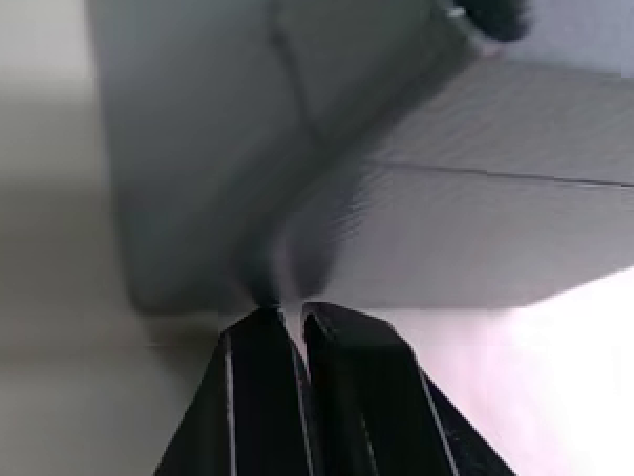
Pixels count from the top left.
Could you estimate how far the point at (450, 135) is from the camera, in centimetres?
6.6 centimetres.
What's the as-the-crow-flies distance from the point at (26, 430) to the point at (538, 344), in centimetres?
8.2 centimetres.
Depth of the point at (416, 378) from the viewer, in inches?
3.0 inches.
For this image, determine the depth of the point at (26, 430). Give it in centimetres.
8.6 centimetres.
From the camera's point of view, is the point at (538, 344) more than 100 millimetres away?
Yes.
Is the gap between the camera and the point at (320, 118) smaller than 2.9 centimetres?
No.
